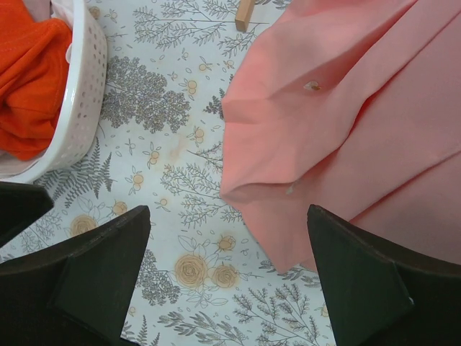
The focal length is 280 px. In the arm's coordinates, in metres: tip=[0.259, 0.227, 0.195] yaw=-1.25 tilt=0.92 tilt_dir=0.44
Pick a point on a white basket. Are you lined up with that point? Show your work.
White basket: pixel (81, 109)
Spot straight below the gripper: (253, 200)
Gap right in the image: about -0.175 m
Gap up in the image: about 0.094 m
Image right, in the arm's axes = (cos(yaw), sin(yaw)) = (cos(-1.25), sin(-1.25)) = (0.315, -0.949)
Image up, in the arm's axes = (-sin(yaw), cos(yaw)) = (0.949, 0.315)
Move = gap right * image right + gap up * image up = -0.175 * (0.315, -0.949) + 0.094 * (0.949, 0.315) = (0.034, 0.196) m
New position = tip + move = (0.259, 0.227) + (0.034, 0.196) = (0.293, 0.423) m
Distance to move = sqrt(0.034^2 + 0.196^2) = 0.199 m
Lined up (within 0.02 m)? 0.199 >= 0.02, so no
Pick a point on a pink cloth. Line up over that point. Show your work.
Pink cloth: pixel (349, 140)
Spot straight below the gripper: (253, 200)
Gap right in the image: about 0.072 m
Gap up in the image: about 0.043 m
Image right, in the arm's axes = (cos(yaw), sin(yaw)) = (cos(-1.25), sin(-1.25)) = (0.315, -0.949)
Image up, in the arm's axes = (-sin(yaw), cos(yaw)) = (0.949, 0.315)
Move = gap right * image right + gap up * image up = 0.072 * (0.315, -0.949) + 0.043 * (0.949, 0.315) = (0.063, -0.055) m
New position = tip + move = (0.259, 0.227) + (0.063, -0.055) = (0.322, 0.172) m
Distance to move = sqrt(0.063^2 + (-0.055)^2) = 0.084 m
Lined up already (within 0.02 m)? 0.084 >= 0.02, so no
